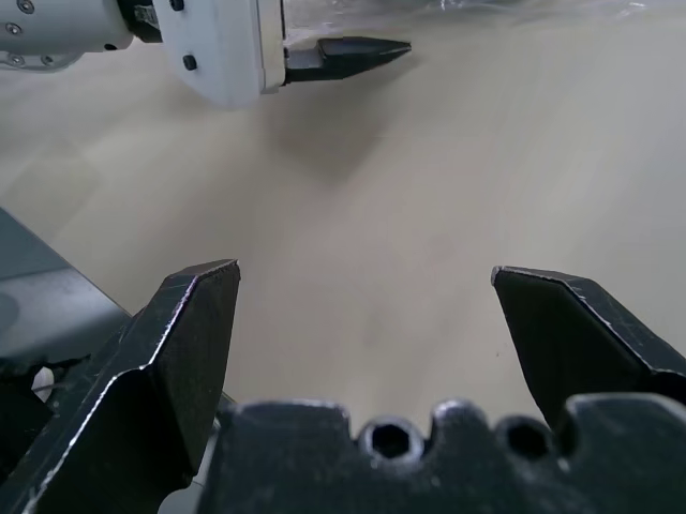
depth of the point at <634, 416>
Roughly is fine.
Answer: 5cm
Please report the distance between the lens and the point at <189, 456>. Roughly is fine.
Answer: 6cm
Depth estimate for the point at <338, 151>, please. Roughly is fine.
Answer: 21cm
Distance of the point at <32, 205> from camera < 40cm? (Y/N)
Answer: Y
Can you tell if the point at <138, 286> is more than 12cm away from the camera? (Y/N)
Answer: Y
